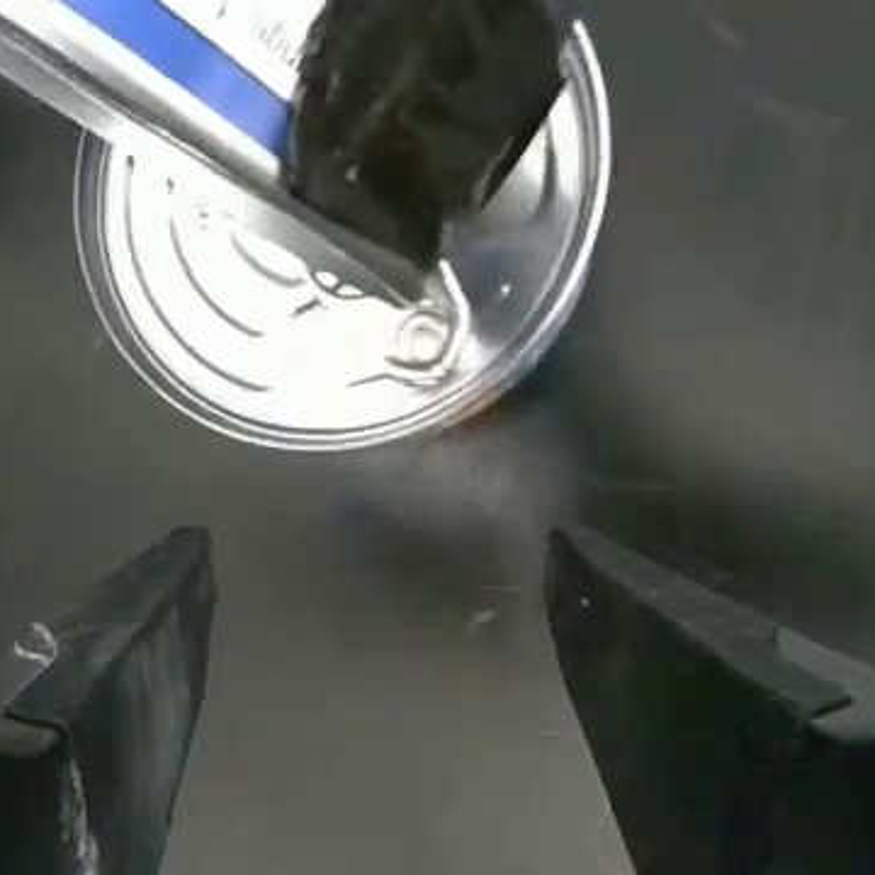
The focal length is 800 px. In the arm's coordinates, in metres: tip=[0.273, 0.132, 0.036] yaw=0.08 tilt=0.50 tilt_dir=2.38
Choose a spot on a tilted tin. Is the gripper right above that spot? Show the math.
Tilted tin: at (159, 61)
Where the gripper would land: (465, 531)
Gap right in the picture ≈ -0.010 m
Gap up in the picture ≈ 0.052 m
Picture right, in the arm's axes = (cos(yaw), sin(yaw)) = (cos(0.08), sin(0.08)) = (0.997, 0.080)
Picture up, in the arm's axes = (-sin(yaw), cos(yaw)) = (-0.080, 0.997)
Move = gap right × picture right + gap up × picture up = -0.010 × (0.997, 0.080) + 0.052 × (-0.080, 0.997) = (-0.014, 0.051) m
Target = tip + move = (0.273, 0.132) + (-0.014, 0.051) = (0.259, 0.183) m
Distance to move = √((-0.014)² + 0.051²) = 0.053 m
Lined up (within 0.02 m)? 0.053 ≥ 0.02, so no
